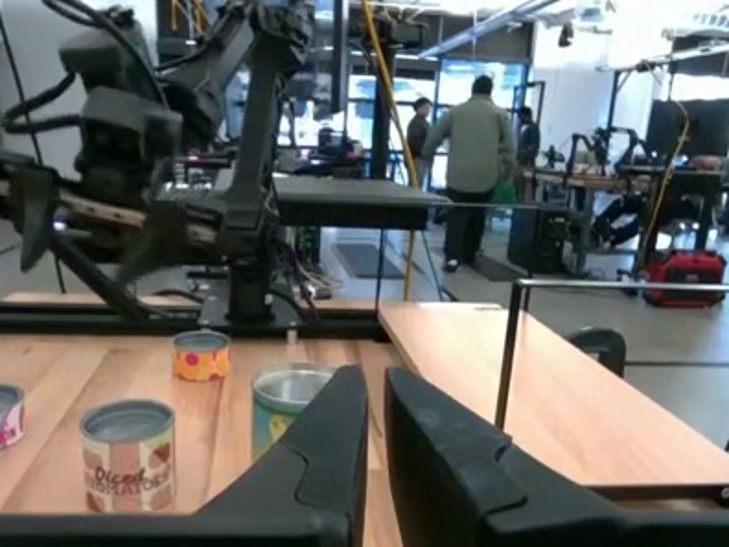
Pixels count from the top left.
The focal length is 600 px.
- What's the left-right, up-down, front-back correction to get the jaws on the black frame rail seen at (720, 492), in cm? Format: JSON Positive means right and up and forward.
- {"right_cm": 25.5, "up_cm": -21.5, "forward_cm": 22.9}
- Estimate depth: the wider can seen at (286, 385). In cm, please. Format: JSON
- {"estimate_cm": 39.7}
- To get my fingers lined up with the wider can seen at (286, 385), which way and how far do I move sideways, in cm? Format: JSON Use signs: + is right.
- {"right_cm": -3.8}
